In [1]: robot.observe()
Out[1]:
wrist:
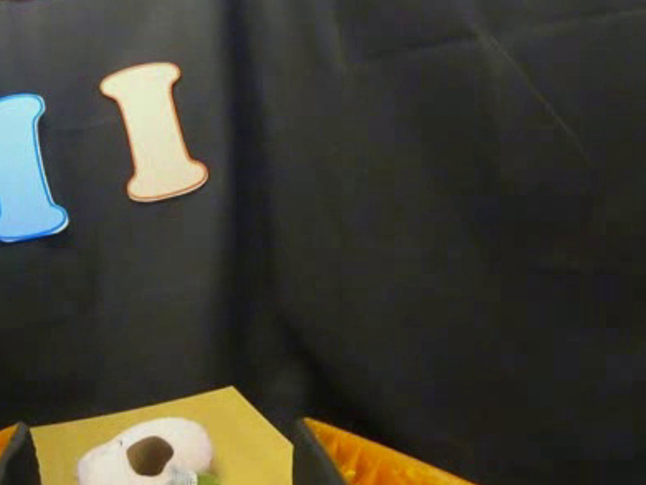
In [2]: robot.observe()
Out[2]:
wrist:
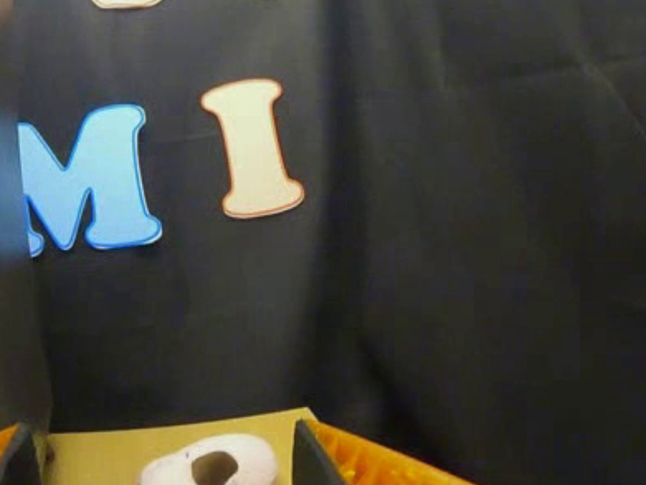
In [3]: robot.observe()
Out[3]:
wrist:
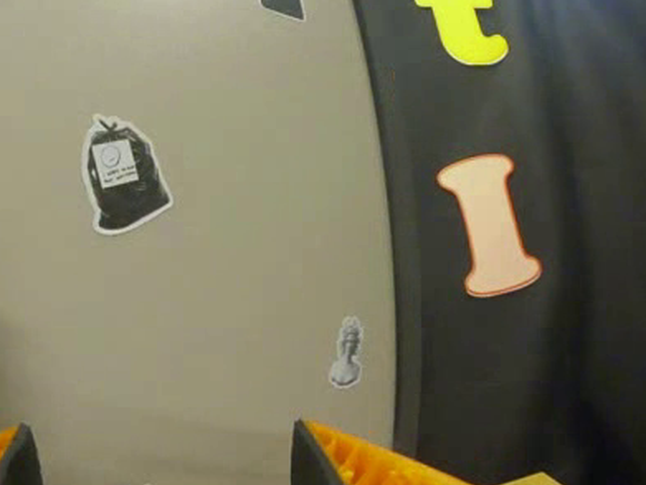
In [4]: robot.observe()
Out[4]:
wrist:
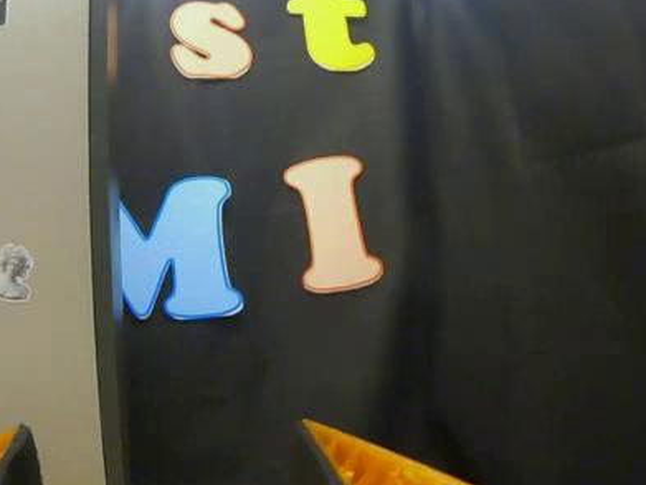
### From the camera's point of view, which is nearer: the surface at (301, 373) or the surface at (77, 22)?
surface at (77, 22)

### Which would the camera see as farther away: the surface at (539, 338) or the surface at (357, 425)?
surface at (357, 425)

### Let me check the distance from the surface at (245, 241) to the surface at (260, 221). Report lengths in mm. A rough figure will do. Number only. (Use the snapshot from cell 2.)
49

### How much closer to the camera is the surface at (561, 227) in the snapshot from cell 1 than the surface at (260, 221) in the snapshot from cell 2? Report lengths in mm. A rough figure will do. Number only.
285

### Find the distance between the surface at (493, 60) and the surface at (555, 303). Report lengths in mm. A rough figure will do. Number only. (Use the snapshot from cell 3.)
550

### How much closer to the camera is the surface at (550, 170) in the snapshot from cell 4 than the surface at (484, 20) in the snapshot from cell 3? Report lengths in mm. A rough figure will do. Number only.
187

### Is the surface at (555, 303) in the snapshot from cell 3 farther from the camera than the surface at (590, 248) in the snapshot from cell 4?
yes

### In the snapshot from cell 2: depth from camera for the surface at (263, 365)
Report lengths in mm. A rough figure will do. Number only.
962

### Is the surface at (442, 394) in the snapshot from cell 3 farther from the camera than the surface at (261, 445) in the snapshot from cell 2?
yes

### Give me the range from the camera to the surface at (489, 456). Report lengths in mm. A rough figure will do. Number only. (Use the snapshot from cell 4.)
830

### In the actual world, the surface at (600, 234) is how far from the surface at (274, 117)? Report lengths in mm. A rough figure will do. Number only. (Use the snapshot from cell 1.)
614

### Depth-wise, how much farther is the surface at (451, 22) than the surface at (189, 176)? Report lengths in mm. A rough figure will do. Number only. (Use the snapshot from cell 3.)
793

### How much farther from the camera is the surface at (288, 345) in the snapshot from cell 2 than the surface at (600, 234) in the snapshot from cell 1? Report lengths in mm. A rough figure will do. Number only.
351

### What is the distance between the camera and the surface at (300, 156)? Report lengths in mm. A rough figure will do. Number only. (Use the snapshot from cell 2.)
968

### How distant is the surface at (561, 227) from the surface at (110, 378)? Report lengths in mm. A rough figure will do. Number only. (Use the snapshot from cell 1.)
783

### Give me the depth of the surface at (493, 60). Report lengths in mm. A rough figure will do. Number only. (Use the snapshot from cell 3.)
1010

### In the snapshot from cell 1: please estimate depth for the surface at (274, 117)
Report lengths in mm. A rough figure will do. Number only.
953

